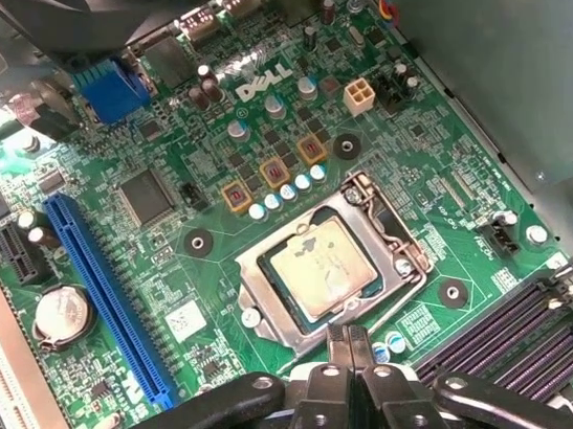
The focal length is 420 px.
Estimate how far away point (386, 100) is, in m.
0.180
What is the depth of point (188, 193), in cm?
16.8
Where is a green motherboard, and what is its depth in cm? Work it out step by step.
Position in the image: (444, 185)
Opposite edges: (135, 304), (438, 88)
Apparent span = √((438 − 135)² + (304 − 88)²) = 372 px
Real span ≈ 16.0 cm
Distance = focal length × real span / apparent span = 420 × 16.0 / 372 = 18.1 cm
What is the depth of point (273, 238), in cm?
16.7
